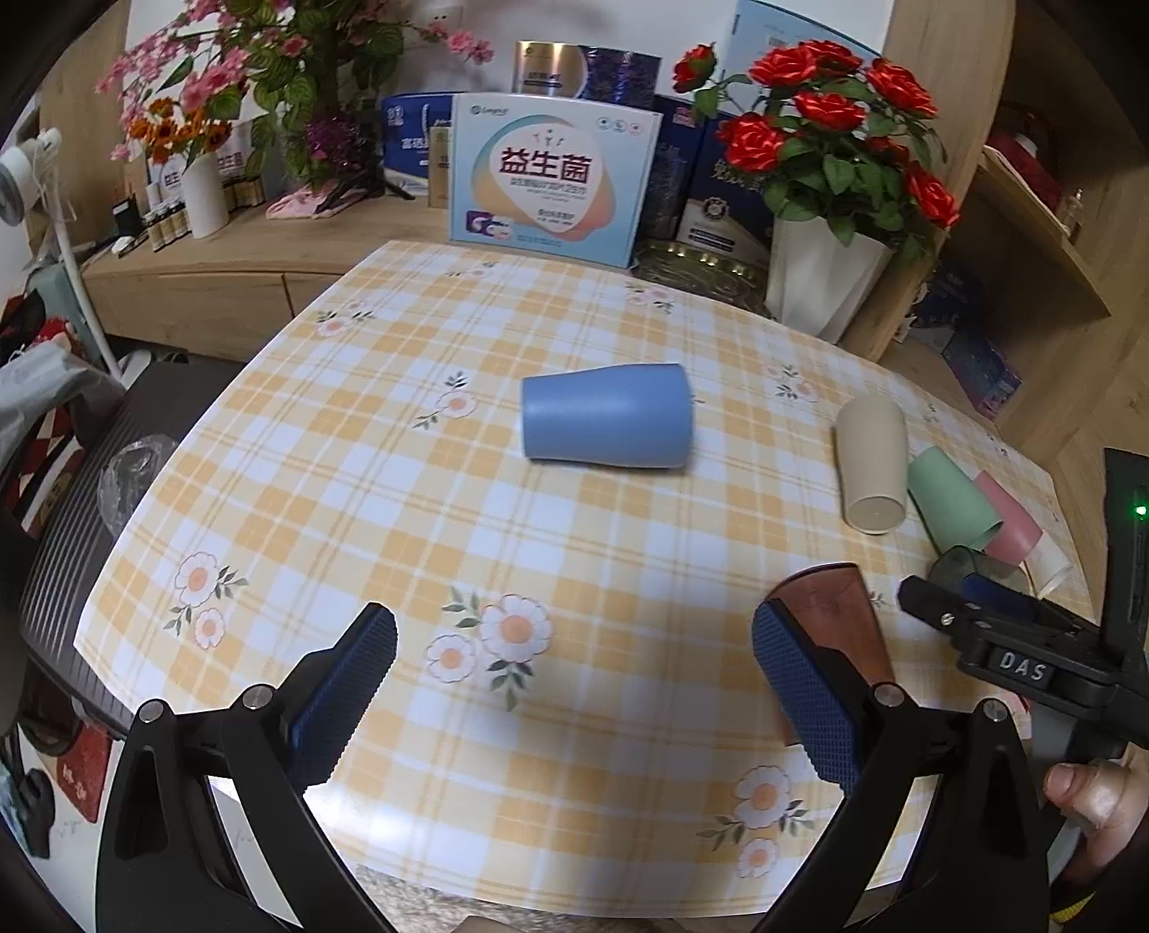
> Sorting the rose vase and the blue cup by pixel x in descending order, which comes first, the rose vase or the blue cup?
The rose vase
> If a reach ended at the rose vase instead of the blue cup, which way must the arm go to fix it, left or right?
Left
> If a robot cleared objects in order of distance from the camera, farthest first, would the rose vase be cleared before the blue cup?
Yes
